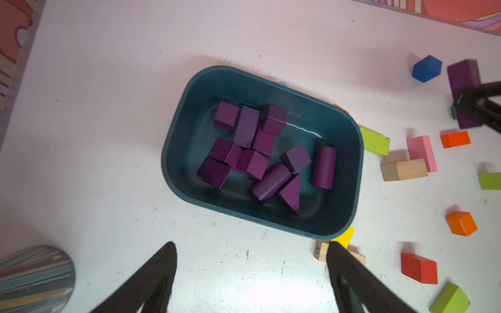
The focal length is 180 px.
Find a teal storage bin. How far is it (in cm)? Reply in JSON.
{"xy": [339, 135], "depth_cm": 26.7}
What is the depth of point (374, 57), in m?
0.357
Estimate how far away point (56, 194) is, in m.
0.224
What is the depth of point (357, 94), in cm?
33.3
